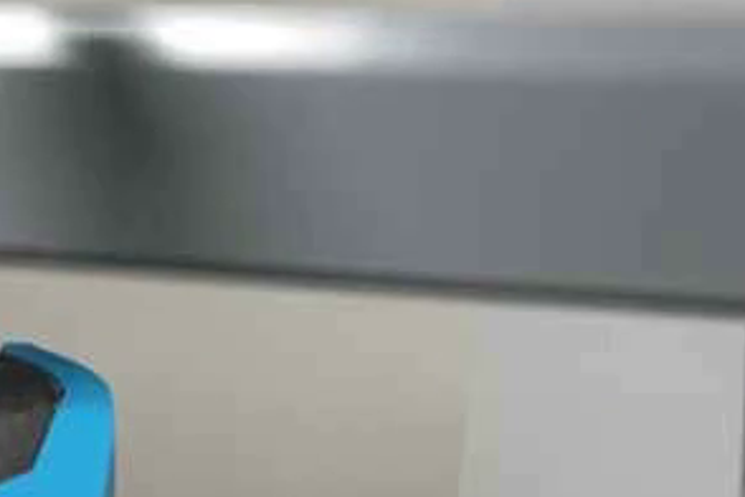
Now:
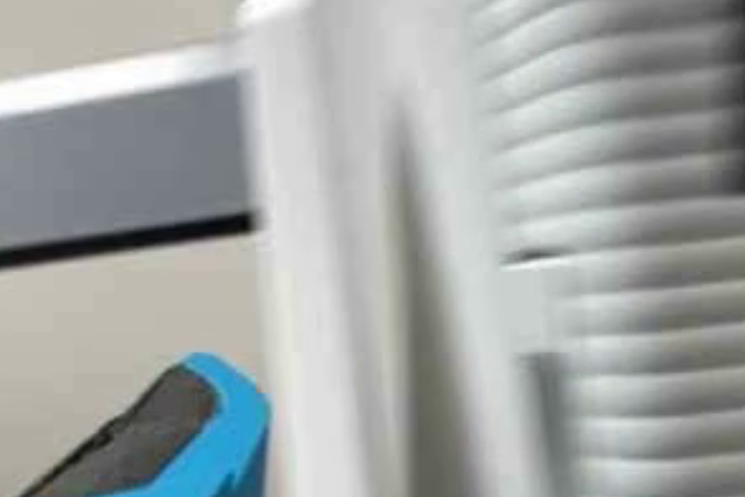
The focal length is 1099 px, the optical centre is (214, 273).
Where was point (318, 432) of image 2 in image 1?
out of view
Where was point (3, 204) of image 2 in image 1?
[371, 209]
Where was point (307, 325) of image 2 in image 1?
out of view
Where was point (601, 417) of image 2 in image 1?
out of view
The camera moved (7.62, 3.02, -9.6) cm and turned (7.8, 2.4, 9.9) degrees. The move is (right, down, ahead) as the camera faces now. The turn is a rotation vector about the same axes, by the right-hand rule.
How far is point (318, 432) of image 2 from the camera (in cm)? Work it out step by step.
In image 1: out of view, so can't triangulate
Estimated depth ≈ 25.3 cm
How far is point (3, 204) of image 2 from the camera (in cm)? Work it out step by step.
In image 1: (371, 209)
Lens distortion: small
With the camera's turn undone = (371, 209) rotated by (-7.8, -2.4, -9.9) degrees = (324, 336)
Shift in x = 324 - 3 = 321 px
Pixels from centre = 324 - 214 = 110 px
Depth = (focal length * move right - pixels from centre * move ahead) / shift = (1099 * 7.62 - 110 * (-9.6)) / 321 = (8374.38 - (-1056)) / 321 = 9430.38 / 321 = 29.4 cm
